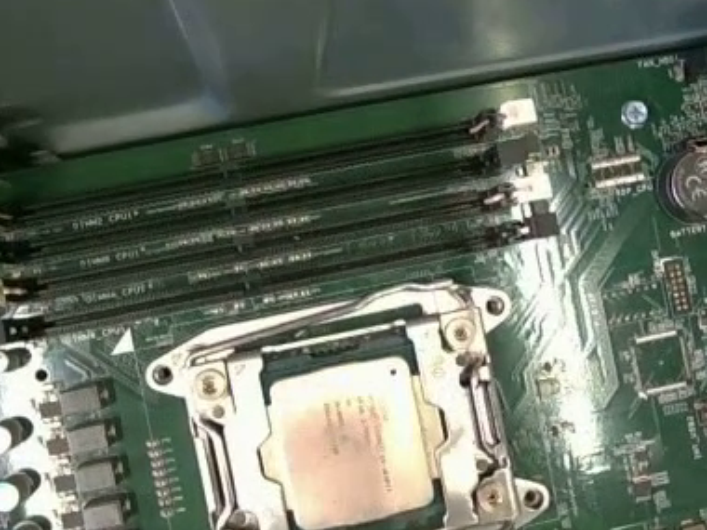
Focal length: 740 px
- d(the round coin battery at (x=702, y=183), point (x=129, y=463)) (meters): 0.179
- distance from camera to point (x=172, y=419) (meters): 0.200
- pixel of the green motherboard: (x=652, y=371)
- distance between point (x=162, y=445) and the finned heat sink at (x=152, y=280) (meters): Finned heat sink not visible
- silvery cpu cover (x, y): (x=456, y=391)
